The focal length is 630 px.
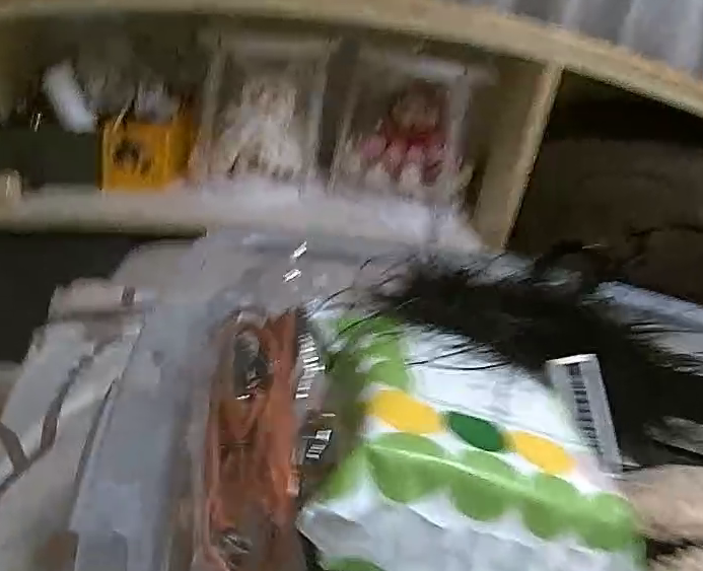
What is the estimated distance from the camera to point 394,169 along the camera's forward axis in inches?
30.87

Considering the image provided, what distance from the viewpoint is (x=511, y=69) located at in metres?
0.692

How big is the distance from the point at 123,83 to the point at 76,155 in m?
0.109

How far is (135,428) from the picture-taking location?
199 millimetres

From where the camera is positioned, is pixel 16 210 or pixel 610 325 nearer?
pixel 610 325

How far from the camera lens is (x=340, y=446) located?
193 millimetres

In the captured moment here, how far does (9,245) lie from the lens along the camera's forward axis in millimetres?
741

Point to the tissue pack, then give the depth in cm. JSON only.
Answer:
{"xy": [472, 482], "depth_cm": 18.6}

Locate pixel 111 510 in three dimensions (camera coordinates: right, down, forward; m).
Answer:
(-0.075, 0.064, 0.170)

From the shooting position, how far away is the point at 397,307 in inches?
11.68

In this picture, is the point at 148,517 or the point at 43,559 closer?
the point at 148,517

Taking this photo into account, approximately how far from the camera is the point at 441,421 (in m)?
0.209

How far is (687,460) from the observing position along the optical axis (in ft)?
0.881

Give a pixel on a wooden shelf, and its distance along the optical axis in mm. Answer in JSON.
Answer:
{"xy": [218, 5], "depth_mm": 605}

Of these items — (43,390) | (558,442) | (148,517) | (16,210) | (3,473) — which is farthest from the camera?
(16,210)

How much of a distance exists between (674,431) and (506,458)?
14.4 cm

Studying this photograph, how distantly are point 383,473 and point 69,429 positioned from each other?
0.327 meters

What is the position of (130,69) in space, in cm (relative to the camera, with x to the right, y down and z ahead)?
(-28.7, -29.5, 75.1)

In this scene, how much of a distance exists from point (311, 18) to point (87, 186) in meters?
0.347
